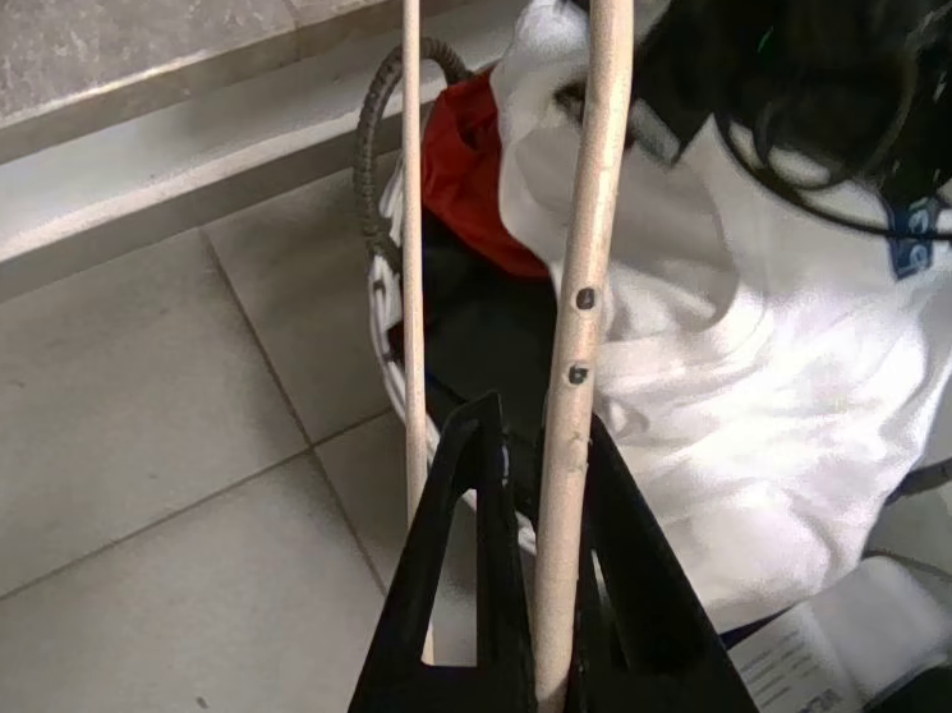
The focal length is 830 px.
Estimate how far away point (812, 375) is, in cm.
47.4
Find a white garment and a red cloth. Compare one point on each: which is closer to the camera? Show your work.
White garment: at (778, 350), depth ≈ 45.8 cm
Red cloth: at (460, 133), depth ≈ 50.9 cm
Depths: 45.8 < 50.9
Answer: white garment
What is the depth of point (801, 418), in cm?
49.3
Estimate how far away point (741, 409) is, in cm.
48.0
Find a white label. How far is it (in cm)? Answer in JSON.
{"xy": [800, 685], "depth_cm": 60.7}
